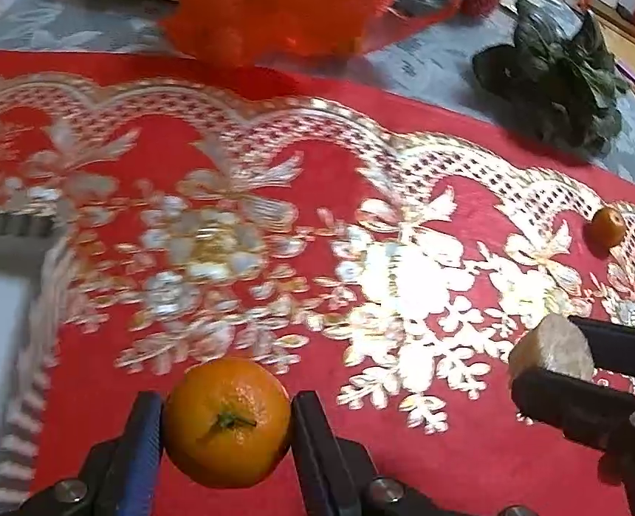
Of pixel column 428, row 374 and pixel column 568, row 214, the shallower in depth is pixel column 428, row 374.
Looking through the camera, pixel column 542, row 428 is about 23.0 cm away.
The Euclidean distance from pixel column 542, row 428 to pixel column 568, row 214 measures 18.2 cm.
